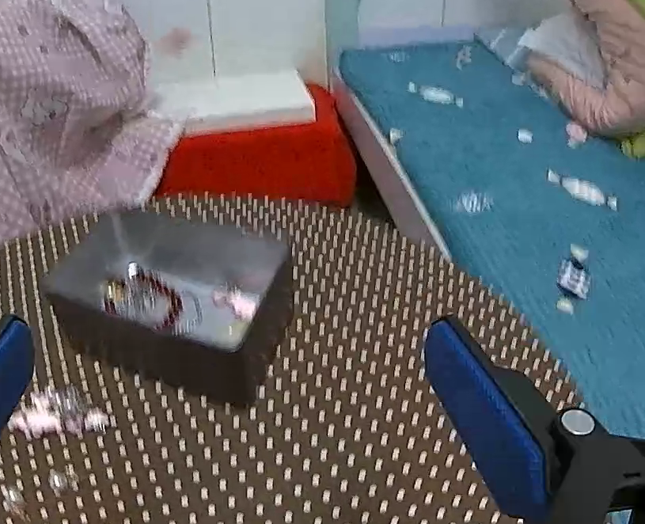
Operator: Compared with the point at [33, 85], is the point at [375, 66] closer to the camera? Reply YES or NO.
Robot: NO
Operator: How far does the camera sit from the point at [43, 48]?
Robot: ~83.1 cm
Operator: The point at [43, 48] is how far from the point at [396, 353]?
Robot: ~95.0 cm
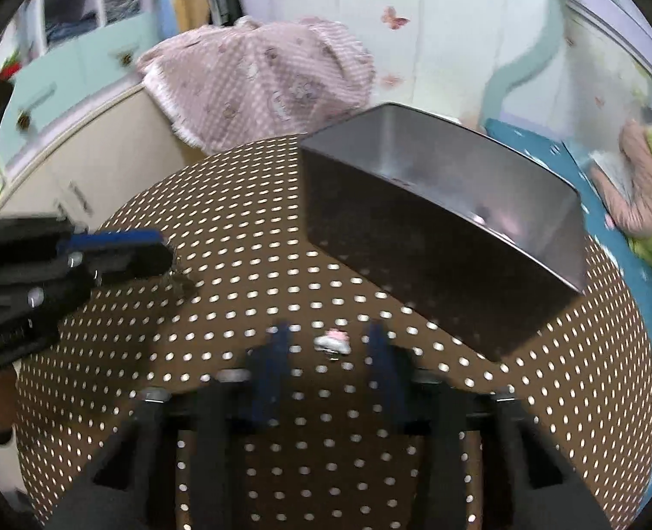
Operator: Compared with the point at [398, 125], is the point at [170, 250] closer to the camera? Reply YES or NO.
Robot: YES
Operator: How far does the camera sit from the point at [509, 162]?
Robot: ~12.6 cm
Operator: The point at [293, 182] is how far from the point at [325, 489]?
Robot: ~21.3 cm
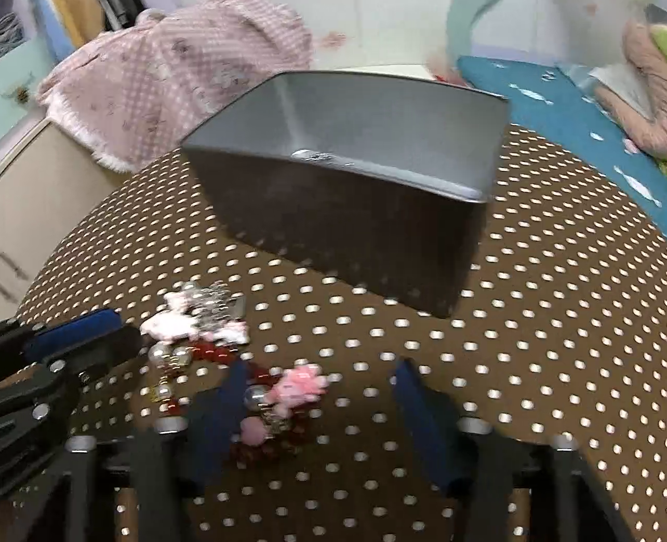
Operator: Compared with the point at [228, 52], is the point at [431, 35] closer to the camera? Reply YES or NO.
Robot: NO
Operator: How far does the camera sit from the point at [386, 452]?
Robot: ~10.7 cm
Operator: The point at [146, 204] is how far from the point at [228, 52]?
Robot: ~70.1 cm
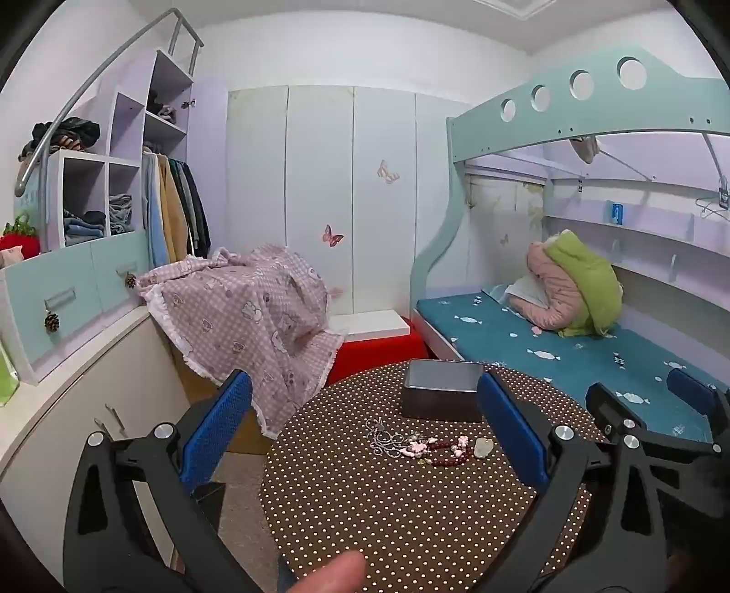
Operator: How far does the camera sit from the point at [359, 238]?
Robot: ~166.9 cm
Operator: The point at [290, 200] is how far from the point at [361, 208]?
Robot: ~42.4 cm
